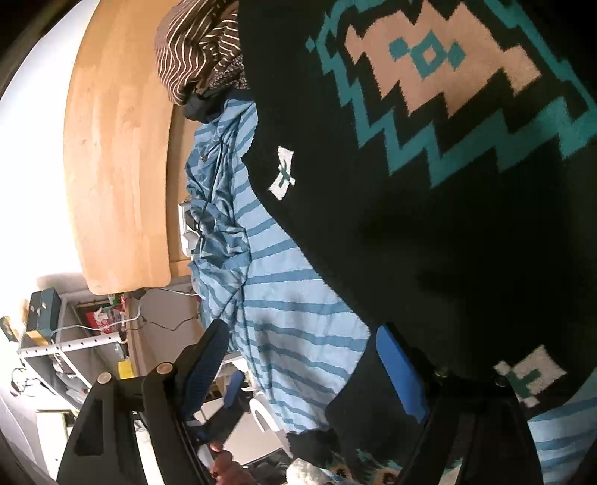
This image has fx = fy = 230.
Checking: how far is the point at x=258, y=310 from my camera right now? In camera coordinates, the point at x=258, y=310 has a depth of 15.3 inches.
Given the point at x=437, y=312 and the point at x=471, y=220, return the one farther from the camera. Seen from the camera, of the point at x=437, y=312 and the point at x=471, y=220 the further one is the point at x=437, y=312.
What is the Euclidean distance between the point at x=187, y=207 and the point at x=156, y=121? The segment joining the point at x=187, y=207 and the point at x=156, y=121 has a length of 10.1 inches.
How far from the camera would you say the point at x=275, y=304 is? Seen from the camera, the point at x=275, y=304 lies at a depth of 13.4 inches.
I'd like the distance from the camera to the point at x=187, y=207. Along the camera's viewing axis, the point at x=187, y=207 is 21.6 inches out.
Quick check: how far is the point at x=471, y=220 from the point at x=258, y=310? Measured point to point, the point at x=471, y=220 and the point at x=258, y=310 are 13.7 inches apart.
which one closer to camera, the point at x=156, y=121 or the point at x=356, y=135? The point at x=156, y=121 and the point at x=356, y=135 differ in depth, and the closer of them is the point at x=356, y=135.
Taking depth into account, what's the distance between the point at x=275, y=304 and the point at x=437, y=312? The point at x=275, y=304 and the point at x=437, y=312 sit about 9.6 inches from each other.
